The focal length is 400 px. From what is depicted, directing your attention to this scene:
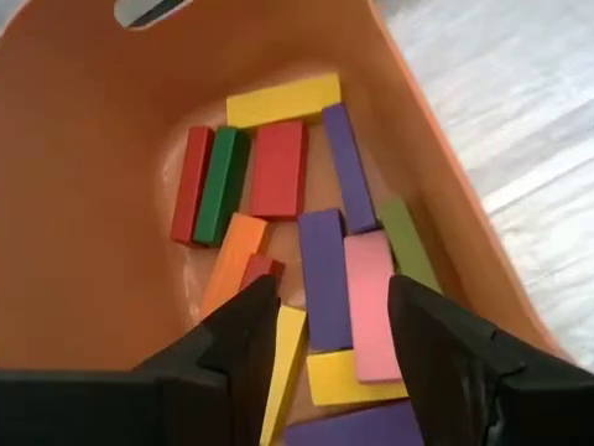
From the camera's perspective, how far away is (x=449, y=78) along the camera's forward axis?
0.820 ft

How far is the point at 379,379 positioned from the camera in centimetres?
19.3

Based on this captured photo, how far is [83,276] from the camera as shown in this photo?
19.7 centimetres

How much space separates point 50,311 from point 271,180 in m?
0.134

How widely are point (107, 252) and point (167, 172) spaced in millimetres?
82

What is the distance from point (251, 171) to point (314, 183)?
0.043 metres

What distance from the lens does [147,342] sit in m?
0.217

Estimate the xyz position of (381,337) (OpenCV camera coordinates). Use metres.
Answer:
(0.042, 0.057, 0.199)

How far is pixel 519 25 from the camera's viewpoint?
246 mm

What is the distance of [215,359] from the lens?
0.206 ft

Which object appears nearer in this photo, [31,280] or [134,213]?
[31,280]

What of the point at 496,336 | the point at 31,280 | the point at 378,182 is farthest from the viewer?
the point at 378,182

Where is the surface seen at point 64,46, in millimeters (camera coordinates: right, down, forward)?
(-121, -92, 205)

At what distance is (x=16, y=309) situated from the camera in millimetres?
158

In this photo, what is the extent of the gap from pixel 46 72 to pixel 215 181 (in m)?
0.105

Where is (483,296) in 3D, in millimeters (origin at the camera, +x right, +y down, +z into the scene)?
(78, 31, 170)

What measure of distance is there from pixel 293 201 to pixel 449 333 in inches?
6.71

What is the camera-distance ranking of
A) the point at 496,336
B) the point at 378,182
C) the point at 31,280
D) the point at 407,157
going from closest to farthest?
1. the point at 496,336
2. the point at 31,280
3. the point at 407,157
4. the point at 378,182

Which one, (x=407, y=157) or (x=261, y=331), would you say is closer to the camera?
(x=261, y=331)

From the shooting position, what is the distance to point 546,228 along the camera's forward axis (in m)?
0.213

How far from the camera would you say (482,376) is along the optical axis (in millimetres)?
61

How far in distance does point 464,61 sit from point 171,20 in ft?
0.578

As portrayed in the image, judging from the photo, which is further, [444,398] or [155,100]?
[155,100]
